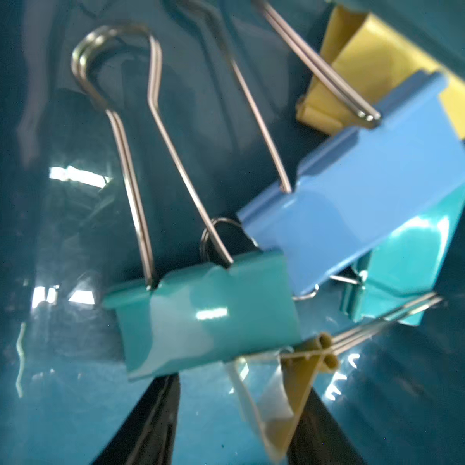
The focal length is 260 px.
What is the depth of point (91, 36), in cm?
6.2
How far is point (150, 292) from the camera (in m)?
0.074
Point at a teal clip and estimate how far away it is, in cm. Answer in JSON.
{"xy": [216, 314], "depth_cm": 7.6}
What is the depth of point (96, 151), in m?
0.070
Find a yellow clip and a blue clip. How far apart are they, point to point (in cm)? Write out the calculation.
Yellow clip: at (374, 57), depth ≈ 6.5 cm
Blue clip: at (374, 176), depth ≈ 6.9 cm
Difference across the image ≈ 2.7 cm
Depth difference = 6.9 - 6.5 = 0.4 cm
Total distance = √(difference across the image² + depth difference²) = √(2.7² + 0.4²) = 2.7 cm
